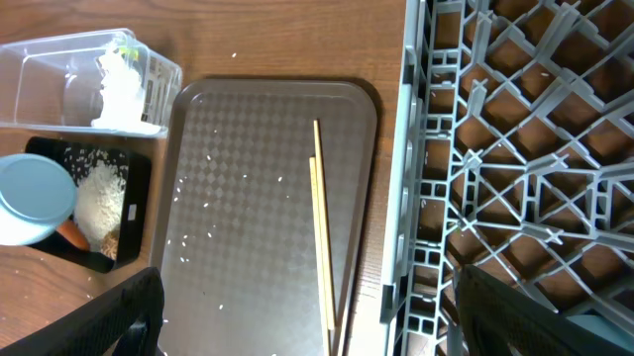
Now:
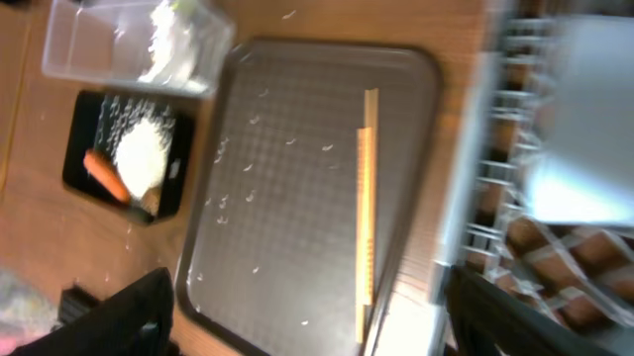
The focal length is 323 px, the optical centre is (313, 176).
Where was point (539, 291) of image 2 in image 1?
hidden
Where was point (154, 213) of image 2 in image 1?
[114, 257]
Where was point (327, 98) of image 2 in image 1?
[276, 130]
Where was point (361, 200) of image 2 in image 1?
[315, 226]
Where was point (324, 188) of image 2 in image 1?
[280, 217]
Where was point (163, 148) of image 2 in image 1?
[121, 190]
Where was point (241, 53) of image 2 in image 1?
[191, 93]
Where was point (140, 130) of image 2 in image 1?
[96, 173]
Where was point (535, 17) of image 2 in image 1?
[451, 47]
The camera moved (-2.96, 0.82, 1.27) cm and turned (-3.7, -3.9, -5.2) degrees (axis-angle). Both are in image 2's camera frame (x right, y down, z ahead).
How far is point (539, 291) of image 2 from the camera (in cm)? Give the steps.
In image 1: hidden, so can't triangulate
Depth ≈ 28.6 cm
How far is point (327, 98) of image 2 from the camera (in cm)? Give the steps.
In image 1: (276, 130)
Lens distortion: small
With the camera's turn undone = (276, 130) rotated by (3.7, 3.9, 5.2) degrees = (303, 107)
Parallax in x = 303 - 327 = -24 px
Pixels from centre = 303 - 313 = -10 px
Depth = (focal length · move right - pixels from centre · move ahead) / parallax = (323 · (-2.96) - (-10) · 1.27) / (-24) = (-956.08 - (-12.7)) / (-24) = -943.38 / (-24) = 39.3 cm
